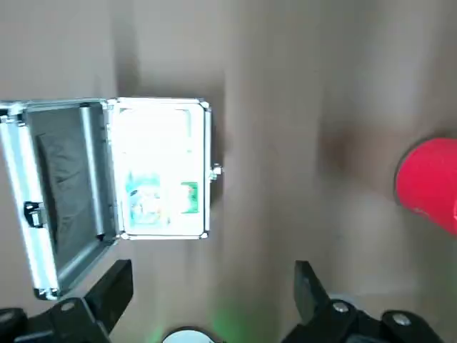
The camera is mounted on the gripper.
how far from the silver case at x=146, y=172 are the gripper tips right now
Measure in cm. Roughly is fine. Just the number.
38
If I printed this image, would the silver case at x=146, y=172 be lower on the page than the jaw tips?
no
